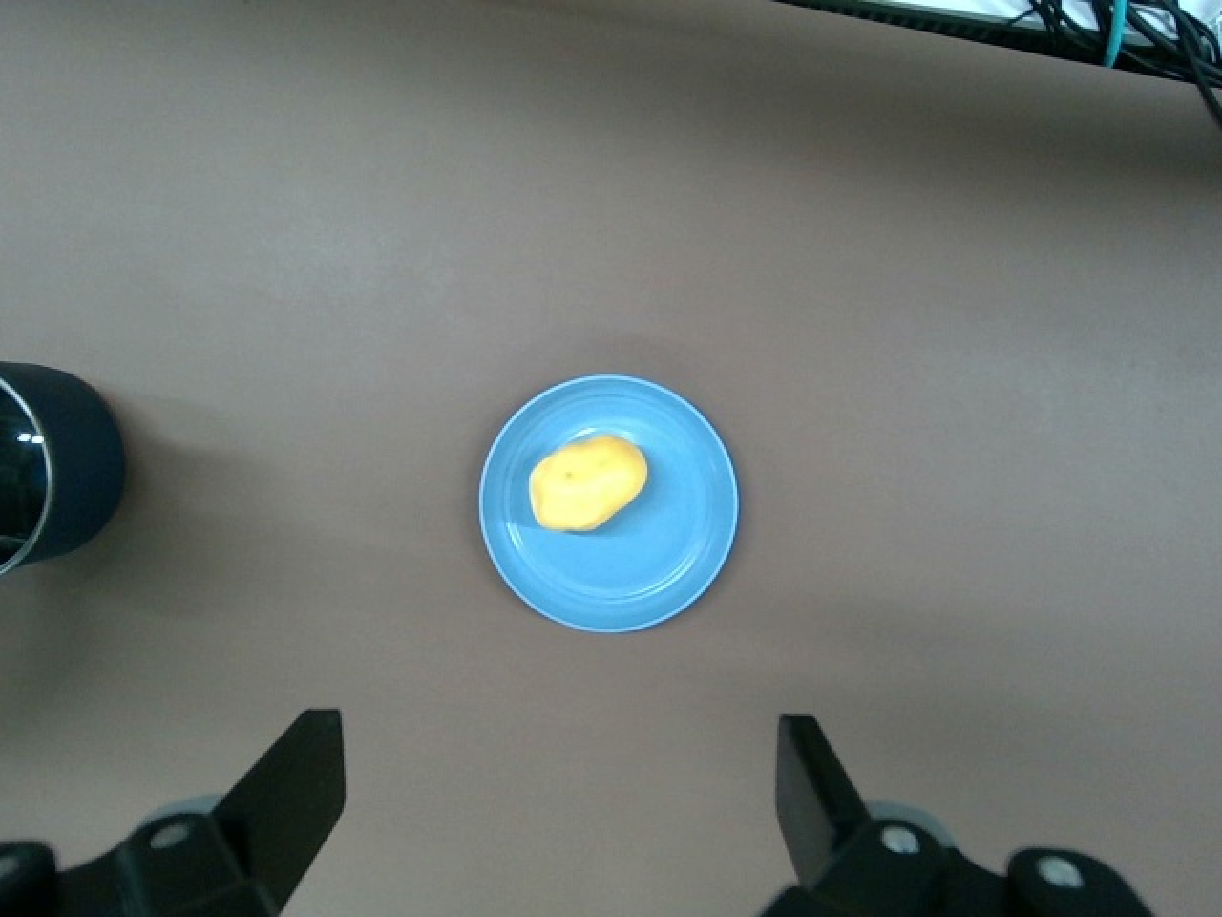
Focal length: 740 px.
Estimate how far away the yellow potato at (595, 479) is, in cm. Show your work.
Real span ≈ 9.1 cm
Edges: (532, 511), (642, 456)
Span in pixels = √((642 − 532)² + (511 − 456)²) = 123 px
Depth = focal length × real span ÷ span in pixels = 740 × 9.1 ÷ 123 = 54.7 cm
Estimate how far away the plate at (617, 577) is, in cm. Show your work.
Real span ≈ 20.1 cm
Edges: (480, 503), (737, 503)
Span in pixels = 737 − 480 = 257 px
Depth = focal length × real span ÷ span in pixels = 740 × 20.1 ÷ 257 = 57.9 cm
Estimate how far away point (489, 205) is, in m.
0.580
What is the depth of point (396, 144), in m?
0.579
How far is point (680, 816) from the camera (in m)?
0.609
